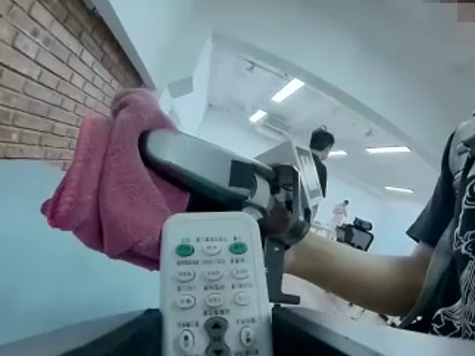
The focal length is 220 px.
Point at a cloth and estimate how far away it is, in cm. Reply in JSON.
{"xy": [115, 180], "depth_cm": 9.9}
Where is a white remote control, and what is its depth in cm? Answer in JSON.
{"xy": [213, 339], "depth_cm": 9.5}
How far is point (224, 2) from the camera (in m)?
1.612
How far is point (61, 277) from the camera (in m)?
0.267
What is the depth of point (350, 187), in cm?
527.2
